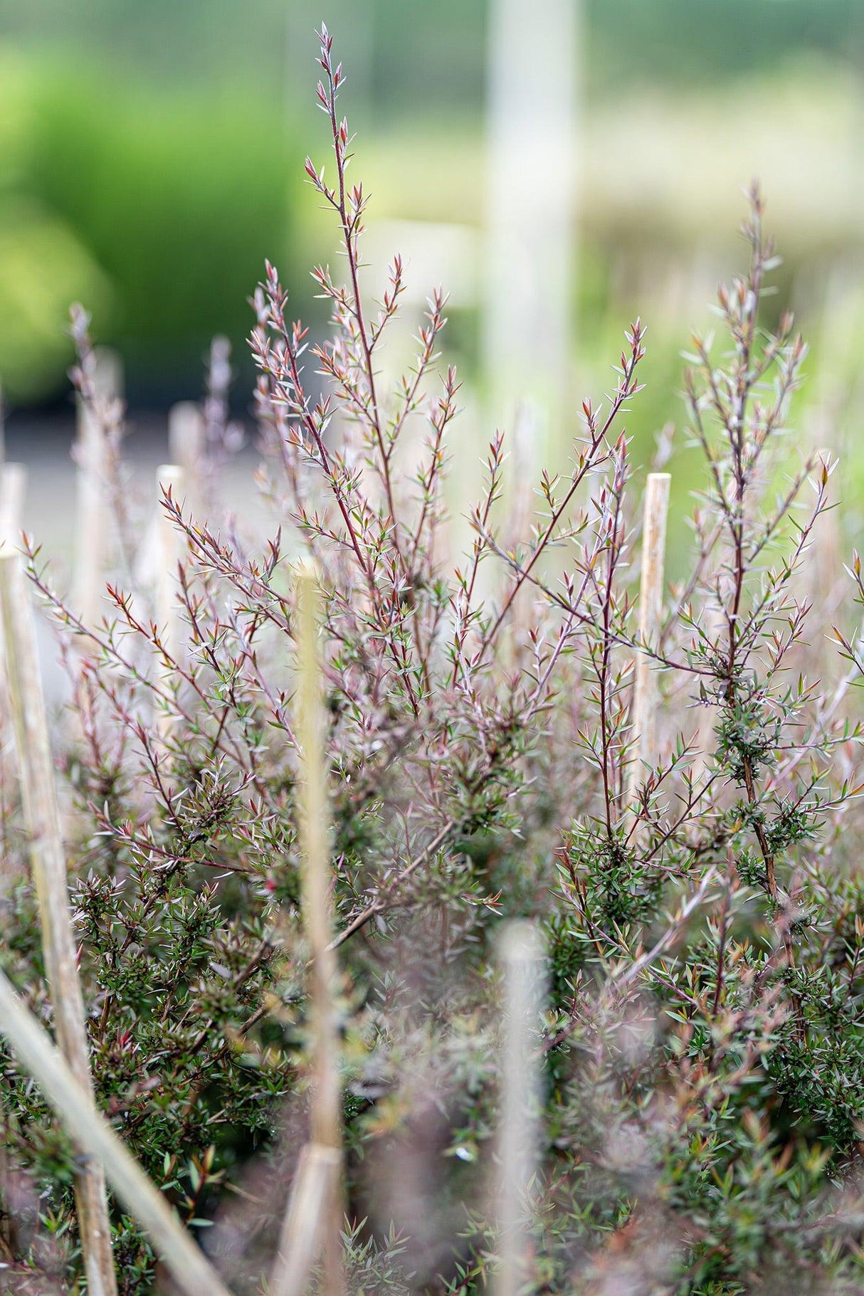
what depth is the bamboo stake at (x=648, y=631) at
Give it in inches.
Answer:
30.8 in
how far away is pixel (x=820, y=1060) from the camera in this shot
Give it in inches.
Answer:
30.2 in
Which is closer: pixel (x=20, y=914), pixel (x=549, y=1030)?
Answer:
Pixel (x=549, y=1030)
What is the distance between the camera and pixel (x=193, y=934) in inches?
Answer:
30.5 in
Could you work out the distance between the bamboo stake at (x=648, y=631) and pixel (x=20, y=914) in inches?
Answer:
13.2 in
